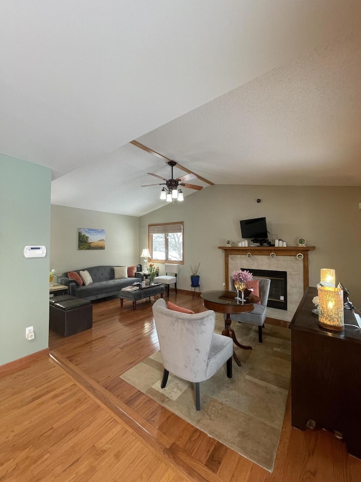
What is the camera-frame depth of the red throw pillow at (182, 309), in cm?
206.4
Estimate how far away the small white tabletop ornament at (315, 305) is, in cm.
184.1
